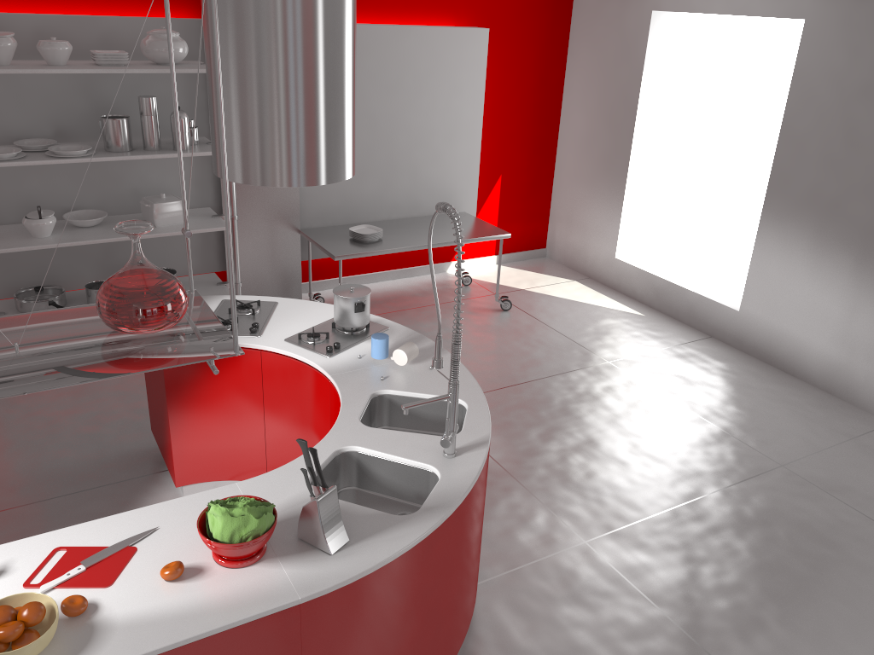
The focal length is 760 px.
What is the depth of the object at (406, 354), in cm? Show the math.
Edge pixels: (393, 361), (417, 345)
Real span ≈ 13.0 cm
Span in the image = √((417 - 393)² + (361 - 345)²) = 29 px
Distance = focal length × real span / span in the image = 760 × 13.0 / 29 = 340.7 cm
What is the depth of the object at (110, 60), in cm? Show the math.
Edge pixels: (92, 60), (128, 58)
Real span ≈ 21.9 cm
Span in the image = √((128 - 92)² + (60 - 58)²) = 36 px
Distance = focal length × real span / span in the image = 760 × 21.9 / 36 = 462.3 cm
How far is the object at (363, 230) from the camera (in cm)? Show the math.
Edge pixels: (349, 229), (382, 230)
Real span ≈ 26.1 cm
Span in the image = √((382 - 349)² + (230 - 229)²) = 33 px
Distance = focal length × real span / span in the image = 760 × 26.1 / 33 = 601.1 cm
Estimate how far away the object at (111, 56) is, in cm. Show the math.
Edge pixels: (90, 54), (128, 55)
Real span ≈ 23.4 cm
Span in the image = √((128 - 90)² + (55 - 54)²) = 38 px
Distance = focal length × real span / span in the image = 760 × 23.4 / 38 = 468.0 cm
